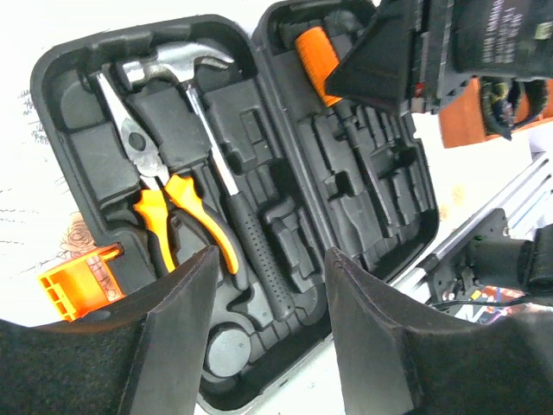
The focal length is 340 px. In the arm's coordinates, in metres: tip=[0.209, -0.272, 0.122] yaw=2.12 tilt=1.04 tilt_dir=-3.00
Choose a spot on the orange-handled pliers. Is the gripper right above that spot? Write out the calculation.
Orange-handled pliers: pixel (139, 146)
Going straight down, the gripper lands at: (199, 245)
Gap right in the image ≈ -0.037 m
Gap up in the image ≈ 0.062 m
Image right, in the arm's axes = (cos(yaw), sin(yaw)) = (cos(2.12), sin(2.12)) = (-0.522, 0.853)
Image up, in the arm's axes = (-sin(yaw), cos(yaw)) = (-0.853, -0.522)
Move = gap right · image right + gap up · image up = -0.037 · (-0.522, 0.853) + 0.062 · (-0.853, -0.522) = (-0.034, -0.064) m
New position = tip + move = (0.209, -0.272) + (-0.034, -0.064) = (0.175, -0.336) m
Distance to move = √((-0.034)² + (-0.064)²) = 0.072 m
Lined up (within 0.02 m)? 0.072 ≥ 0.02, so no
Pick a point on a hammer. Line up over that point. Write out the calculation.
Hammer: pixel (174, 62)
Going straight down, the gripper lands at: (199, 245)
Gap right in the image ≈ -0.019 m
Gap up in the image ≈ 0.117 m
Image right, in the arm's axes = (cos(yaw), sin(yaw)) = (cos(2.12), sin(2.12)) = (-0.522, 0.853)
Image up, in the arm's axes = (-sin(yaw), cos(yaw)) = (-0.853, -0.522)
Move = gap right · image right + gap up · image up = -0.019 · (-0.522, 0.853) + 0.117 · (-0.853, -0.522) = (-0.090, -0.077) m
New position = tip + move = (0.209, -0.272) + (-0.090, -0.077) = (0.119, -0.349) m
Distance to move = √((-0.090)² + (-0.077)²) = 0.118 m
Lined up already (within 0.02 m)? 0.118 ≥ 0.02, so no
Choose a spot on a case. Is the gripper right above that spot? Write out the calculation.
Case: pixel (289, 155)
Going straight down, the gripper lands at: (199, 245)
Gap right in the image ≈ 0.066 m
Gap up in the image ≈ 0.066 m
Image right, in the arm's axes = (cos(yaw), sin(yaw)) = (cos(2.12), sin(2.12)) = (-0.522, 0.853)
Image up, in the arm's axes = (-sin(yaw), cos(yaw)) = (-0.853, -0.522)
Move = gap right · image right + gap up · image up = 0.066 · (-0.522, 0.853) + 0.066 · (-0.853, -0.522) = (-0.091, 0.022) m
New position = tip + move = (0.209, -0.272) + (-0.091, 0.022) = (0.118, -0.250) m
Distance to move = √((-0.091)² + 0.022²) = 0.094 m
Lined up (within 0.02 m)? 0.094 ≥ 0.02, so no
